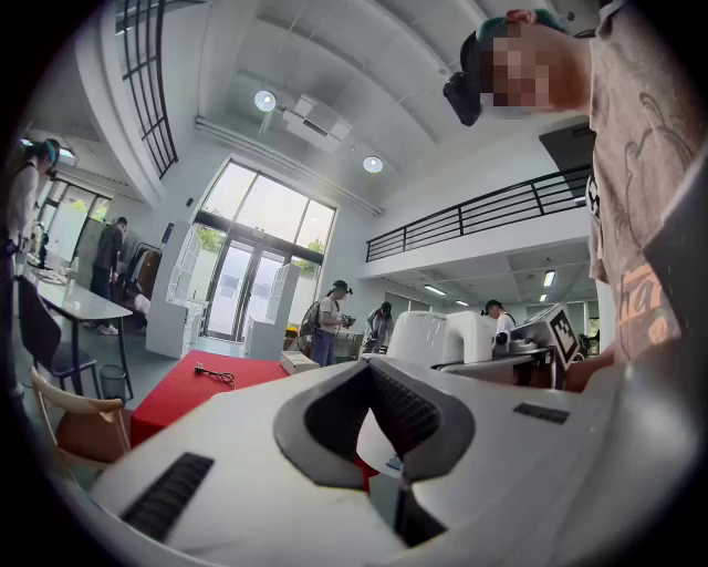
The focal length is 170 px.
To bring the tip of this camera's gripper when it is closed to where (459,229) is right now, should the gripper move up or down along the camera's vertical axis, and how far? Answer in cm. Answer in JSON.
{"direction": "up", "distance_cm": 94.8}

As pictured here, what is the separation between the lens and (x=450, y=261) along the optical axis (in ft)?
8.43

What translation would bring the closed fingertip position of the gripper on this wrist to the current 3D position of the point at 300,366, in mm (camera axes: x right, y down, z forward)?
(-342, 426, 728)

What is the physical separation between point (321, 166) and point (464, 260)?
3.97m

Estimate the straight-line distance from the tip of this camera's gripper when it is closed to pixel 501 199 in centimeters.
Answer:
330.0

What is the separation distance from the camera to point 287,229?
12.085ft

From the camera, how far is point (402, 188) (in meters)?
4.15

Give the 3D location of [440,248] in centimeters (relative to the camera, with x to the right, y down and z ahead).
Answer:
(142.3, -55.5, 276.6)

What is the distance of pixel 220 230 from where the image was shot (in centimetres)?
285.3

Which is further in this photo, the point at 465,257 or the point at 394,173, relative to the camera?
the point at 394,173

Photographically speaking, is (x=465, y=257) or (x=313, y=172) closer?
(x=465, y=257)

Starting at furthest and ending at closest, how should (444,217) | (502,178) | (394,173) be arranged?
(394,173) → (444,217) → (502,178)

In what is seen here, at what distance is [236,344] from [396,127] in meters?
5.77

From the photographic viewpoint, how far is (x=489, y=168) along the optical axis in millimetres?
2285

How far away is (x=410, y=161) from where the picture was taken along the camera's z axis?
3766 millimetres

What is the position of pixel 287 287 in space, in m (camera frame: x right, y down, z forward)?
(-1.229, 0.125, 2.655)

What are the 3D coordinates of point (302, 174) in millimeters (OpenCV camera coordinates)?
(-1437, -2619, 3614)

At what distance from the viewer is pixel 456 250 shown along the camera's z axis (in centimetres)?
251.0

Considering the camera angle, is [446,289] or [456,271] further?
[446,289]

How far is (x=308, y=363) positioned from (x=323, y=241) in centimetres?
367.5

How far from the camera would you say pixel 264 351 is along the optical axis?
7.503 ft

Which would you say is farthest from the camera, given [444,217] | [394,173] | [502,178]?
[394,173]

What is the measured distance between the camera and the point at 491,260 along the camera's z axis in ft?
8.21

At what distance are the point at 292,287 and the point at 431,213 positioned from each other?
3.13 meters

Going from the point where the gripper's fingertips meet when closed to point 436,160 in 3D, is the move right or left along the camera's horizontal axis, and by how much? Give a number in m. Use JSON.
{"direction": "right", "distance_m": 1.838}

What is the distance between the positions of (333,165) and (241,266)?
3447 mm

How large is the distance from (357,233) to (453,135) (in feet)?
11.38
